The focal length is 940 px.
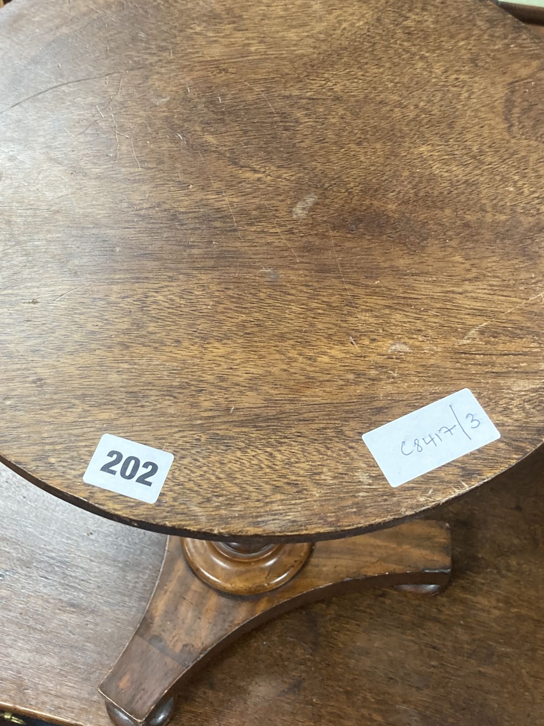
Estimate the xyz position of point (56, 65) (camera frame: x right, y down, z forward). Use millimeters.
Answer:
(-177, -245, 758)

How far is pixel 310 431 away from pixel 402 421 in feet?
0.20

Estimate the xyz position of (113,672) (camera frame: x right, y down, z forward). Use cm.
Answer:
(-15, 30, 92)

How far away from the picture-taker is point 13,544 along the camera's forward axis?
102cm

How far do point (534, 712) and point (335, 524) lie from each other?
502mm

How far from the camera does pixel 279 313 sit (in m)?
0.66

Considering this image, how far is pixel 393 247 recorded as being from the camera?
681 millimetres

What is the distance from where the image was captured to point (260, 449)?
605mm

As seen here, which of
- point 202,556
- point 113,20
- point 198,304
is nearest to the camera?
point 198,304

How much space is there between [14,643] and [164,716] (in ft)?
0.58

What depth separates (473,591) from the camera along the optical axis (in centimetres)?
102

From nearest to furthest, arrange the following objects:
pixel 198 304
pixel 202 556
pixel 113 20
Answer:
pixel 198 304 → pixel 113 20 → pixel 202 556

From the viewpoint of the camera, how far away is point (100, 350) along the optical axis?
64 cm

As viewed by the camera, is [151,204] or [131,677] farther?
[131,677]

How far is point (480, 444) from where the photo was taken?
2.00ft

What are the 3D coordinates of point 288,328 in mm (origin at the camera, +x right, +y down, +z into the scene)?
(11, -24, 651)

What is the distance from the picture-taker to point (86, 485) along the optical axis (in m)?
0.60

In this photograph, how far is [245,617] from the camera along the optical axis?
0.93 meters

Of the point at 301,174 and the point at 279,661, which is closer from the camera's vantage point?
the point at 301,174

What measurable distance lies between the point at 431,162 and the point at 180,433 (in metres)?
0.29

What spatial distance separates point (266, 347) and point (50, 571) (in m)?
0.49

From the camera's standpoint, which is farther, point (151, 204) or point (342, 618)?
point (342, 618)

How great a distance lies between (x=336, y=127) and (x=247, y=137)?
71 millimetres
